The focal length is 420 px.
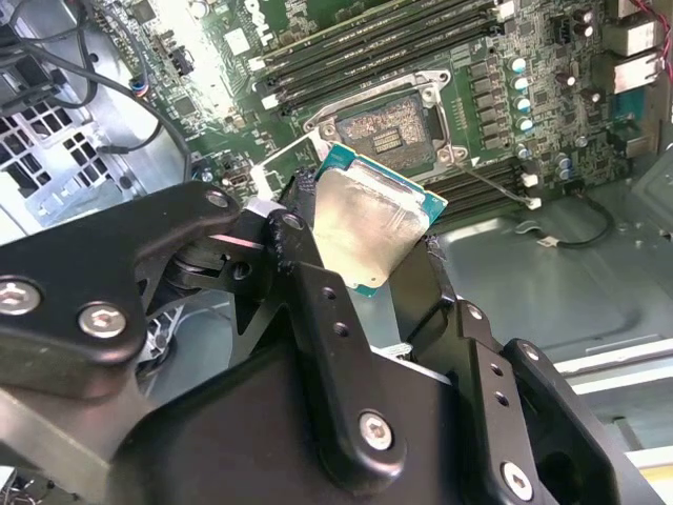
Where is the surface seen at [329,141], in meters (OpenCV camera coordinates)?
(-0.003, -0.076, 0.291)

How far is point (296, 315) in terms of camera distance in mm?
82

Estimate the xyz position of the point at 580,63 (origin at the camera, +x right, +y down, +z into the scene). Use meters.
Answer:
(0.157, -0.119, 0.262)

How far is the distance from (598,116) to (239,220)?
279 mm

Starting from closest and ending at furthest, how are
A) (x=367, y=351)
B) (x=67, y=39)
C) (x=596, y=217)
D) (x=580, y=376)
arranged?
(x=367, y=351), (x=580, y=376), (x=67, y=39), (x=596, y=217)

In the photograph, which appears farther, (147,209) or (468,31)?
(468,31)

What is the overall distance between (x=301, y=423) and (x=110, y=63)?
0.983 feet

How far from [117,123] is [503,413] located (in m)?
0.321

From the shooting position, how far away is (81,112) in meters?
0.300

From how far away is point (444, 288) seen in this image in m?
0.123

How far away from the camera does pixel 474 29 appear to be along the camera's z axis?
0.251 metres

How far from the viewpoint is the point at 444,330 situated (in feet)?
0.369

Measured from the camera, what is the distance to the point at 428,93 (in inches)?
10.69

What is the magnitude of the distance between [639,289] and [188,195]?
0.834 ft

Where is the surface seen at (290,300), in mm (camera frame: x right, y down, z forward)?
(-9, 10, 86)

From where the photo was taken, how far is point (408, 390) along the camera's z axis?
8.1 centimetres

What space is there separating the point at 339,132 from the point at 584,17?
6.25 inches

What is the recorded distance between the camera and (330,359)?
0.071 meters

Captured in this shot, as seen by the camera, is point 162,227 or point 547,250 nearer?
point 162,227

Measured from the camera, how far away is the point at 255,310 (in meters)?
0.111

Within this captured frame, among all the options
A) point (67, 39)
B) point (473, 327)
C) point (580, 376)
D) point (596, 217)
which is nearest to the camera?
point (473, 327)

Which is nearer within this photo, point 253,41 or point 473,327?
point 473,327

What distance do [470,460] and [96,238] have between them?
76mm
